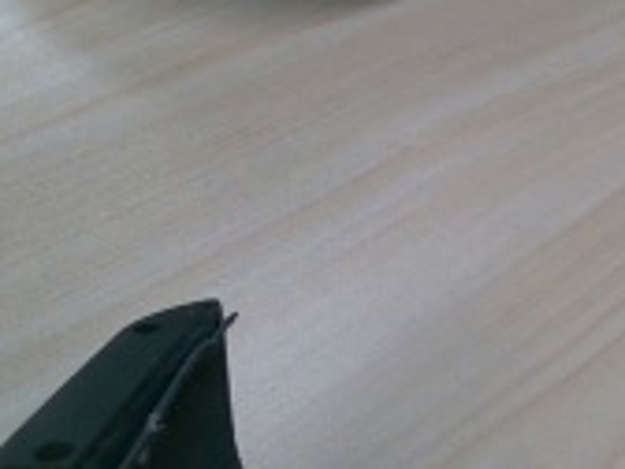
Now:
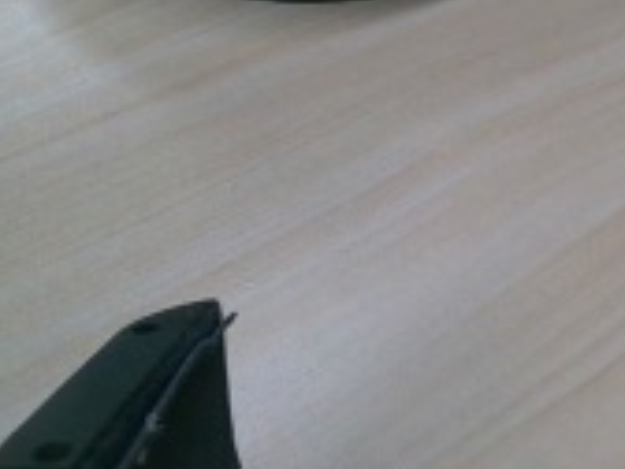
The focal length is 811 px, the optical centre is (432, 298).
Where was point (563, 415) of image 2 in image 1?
[543, 411]
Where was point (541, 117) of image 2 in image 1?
[520, 110]
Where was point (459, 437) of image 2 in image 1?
[437, 435]
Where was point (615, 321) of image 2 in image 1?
[595, 316]
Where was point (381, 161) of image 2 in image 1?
[358, 156]
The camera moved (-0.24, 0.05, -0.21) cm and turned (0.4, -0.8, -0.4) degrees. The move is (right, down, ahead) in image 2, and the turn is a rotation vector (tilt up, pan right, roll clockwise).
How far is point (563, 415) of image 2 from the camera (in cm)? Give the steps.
Match in image 1: (543, 411)
Lens distortion: small
Corrected for the turn = (543, 411) rotated by (-0.4, 0.8, 0.4) degrees = (554, 418)
Disparity in x = 554 - 563 = -9 px, too small to triangulate
Depth by eye ≈ 16.7 cm
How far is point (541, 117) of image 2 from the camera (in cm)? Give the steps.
Match in image 1: (520, 110)
Lens distortion: small
Corrected for the turn = (520, 110) rotated by (-0.4, 0.8, 0.4) degrees = (533, 116)
Disparity in x = 533 - 541 = -8 px, too small to triangulate
Depth by eye ≈ 21.2 cm
